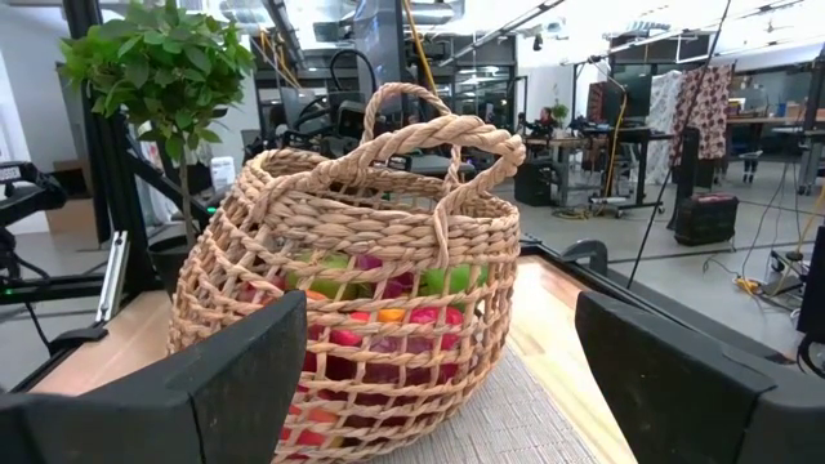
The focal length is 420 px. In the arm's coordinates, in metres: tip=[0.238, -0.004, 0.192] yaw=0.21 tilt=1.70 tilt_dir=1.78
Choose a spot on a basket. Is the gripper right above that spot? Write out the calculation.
Basket: at (348, 309)
Going straight down, the gripper lands: below the image
Gap right in the image ≈ -0.053 m
Gap up in the image ≈ 0.145 m
Image right, in the arm's axes = (cos(yaw), sin(yaw)) = (cos(0.21), sin(0.21)) = (0.978, 0.208)
Image up, in the arm's axes = (-sin(yaw), cos(yaw)) = (-0.208, 0.978)
Move = gap right × image right + gap up × image up = -0.053 × (0.978, 0.208) + 0.145 × (-0.208, 0.978) = (-0.082, 0.131) m
New position = tip + move = (0.238, -0.004) + (-0.082, 0.131) = (0.156, 0.127) m
Distance to move = √((-0.082)² + 0.131²) = 0.155 m
Lined up (within 0.02 m)? 0.155 ≥ 0.02, so no
